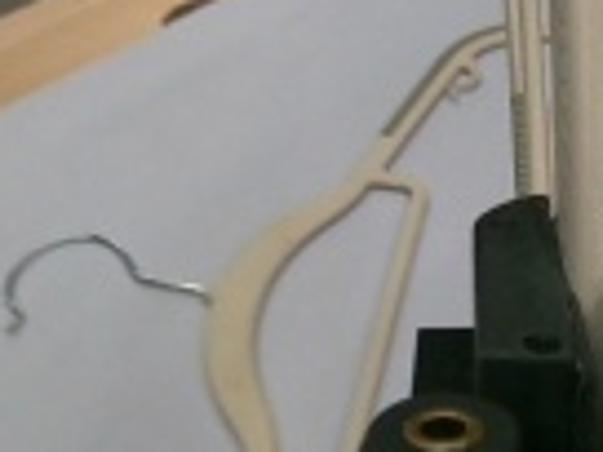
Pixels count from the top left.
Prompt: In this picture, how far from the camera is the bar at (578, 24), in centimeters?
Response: Approximately 8.5 cm

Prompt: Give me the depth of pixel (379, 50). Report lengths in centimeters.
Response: Approximately 48.7 cm

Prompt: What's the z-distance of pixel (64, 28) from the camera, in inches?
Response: Approximately 21.8 in

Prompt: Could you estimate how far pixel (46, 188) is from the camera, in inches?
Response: Approximately 17.2 in

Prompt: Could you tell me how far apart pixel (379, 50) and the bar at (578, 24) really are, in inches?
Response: Approximately 16.1 in

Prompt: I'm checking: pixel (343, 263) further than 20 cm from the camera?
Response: Yep

